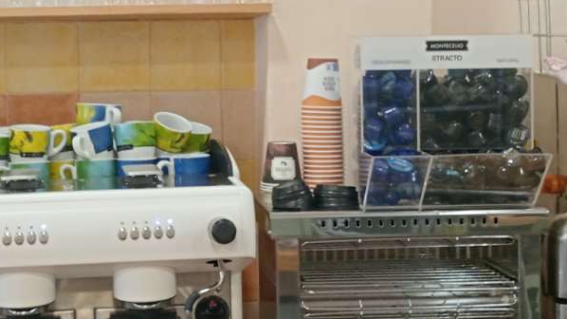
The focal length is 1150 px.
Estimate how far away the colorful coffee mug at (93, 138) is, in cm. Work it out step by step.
Edge pixels: (71, 142), (114, 142)
Actual size ≈ 7.6 cm
Size in the image = 114 - 71 = 43 px
Distance from the camera = focal length · actual size / size in the image = 1150 · 7.6 / 43 = 203.3 cm
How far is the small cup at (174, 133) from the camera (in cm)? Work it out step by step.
Edge pixels: (172, 112), (172, 154)
Actual size ≈ 7.4 cm
Size in the image = 154 - 112 = 42 px
Distance from the camera = focal length · actual size / size in the image = 1150 · 7.4 / 42 = 202.6 cm
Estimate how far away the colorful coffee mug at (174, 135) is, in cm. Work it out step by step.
Edge pixels: (171, 112), (171, 154)
Actual size ≈ 7.4 cm
Size in the image = 154 - 112 = 42 px
Distance from the camera = focal length · actual size / size in the image = 1150 · 7.4 / 42 = 202.6 cm
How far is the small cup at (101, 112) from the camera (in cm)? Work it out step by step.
Edge pixels: (75, 113), (122, 113)
Actual size ≈ 8.2 cm
Size in the image = 122 - 75 = 47 px
Distance from the camera = focal length · actual size / size in the image = 1150 · 8.2 / 47 = 200.6 cm
